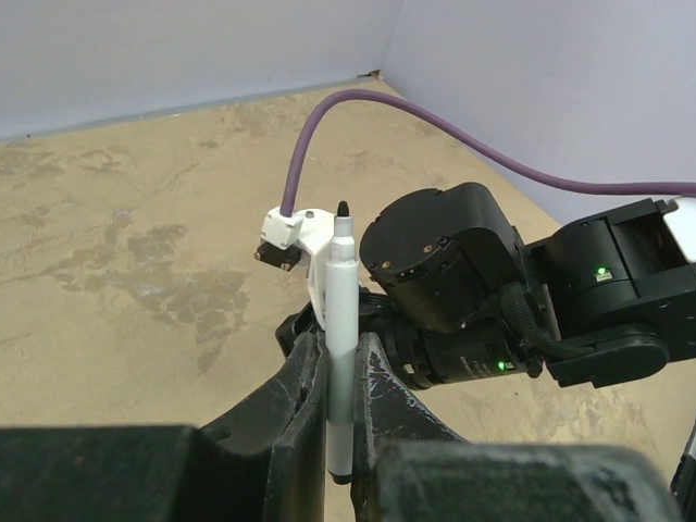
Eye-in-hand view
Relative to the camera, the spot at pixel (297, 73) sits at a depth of 77.1 cm.
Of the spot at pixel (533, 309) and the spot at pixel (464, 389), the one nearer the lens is the spot at pixel (533, 309).
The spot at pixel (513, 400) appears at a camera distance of 47.0 cm.
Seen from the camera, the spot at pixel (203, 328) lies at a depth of 42.5 cm.
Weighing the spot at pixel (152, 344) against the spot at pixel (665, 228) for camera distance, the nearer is the spot at pixel (665, 228).
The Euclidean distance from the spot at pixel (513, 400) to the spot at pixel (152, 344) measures 35.0 cm.
